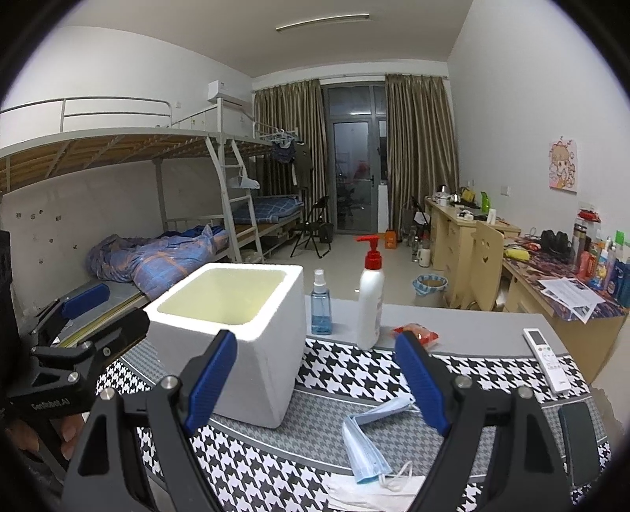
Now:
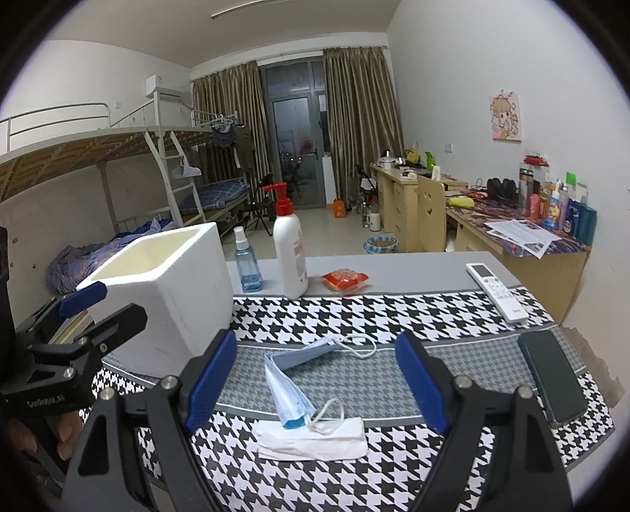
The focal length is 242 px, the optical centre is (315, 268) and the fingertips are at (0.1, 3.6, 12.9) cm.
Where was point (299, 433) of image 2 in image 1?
[370, 488]
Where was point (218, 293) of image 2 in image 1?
[296, 342]
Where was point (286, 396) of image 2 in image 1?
[363, 454]
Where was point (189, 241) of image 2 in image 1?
[280, 290]
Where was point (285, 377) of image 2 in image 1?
[364, 436]
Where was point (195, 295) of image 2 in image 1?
[281, 348]
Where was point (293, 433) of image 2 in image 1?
[365, 488]
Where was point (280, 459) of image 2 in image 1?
[348, 510]
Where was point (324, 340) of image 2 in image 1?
[397, 400]
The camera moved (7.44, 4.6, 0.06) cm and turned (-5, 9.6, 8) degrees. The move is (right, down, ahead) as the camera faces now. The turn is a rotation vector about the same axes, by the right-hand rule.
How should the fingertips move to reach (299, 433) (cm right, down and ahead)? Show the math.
Match in image 1: (370, 488)
Lens distortion: too large to triangulate
Depth ≈ 19.7 cm
Right of the camera ≈ -1.6 cm
Down from the camera ≈ 16.3 cm
Offset = (right, down, depth) − fingertips = (-1.6, 16.3, 19.7) − (0.1, 3.6, 12.9) = (-1.7, 12.7, 6.8) cm
Between the fingers? no
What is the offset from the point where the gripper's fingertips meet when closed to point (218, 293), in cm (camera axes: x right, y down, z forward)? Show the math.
Match in image 1: (296, 342)
Lens distortion: too large to triangulate
Depth ≈ 33.7 cm
Right of the camera ≈ -14.5 cm
Down from the camera ≈ 3.8 cm
Offset = (right, down, depth) − fingertips = (-14.5, 3.8, 33.7) − (0.1, 3.6, 12.9) = (-14.6, 0.2, 20.8) cm
Between the fingers? no
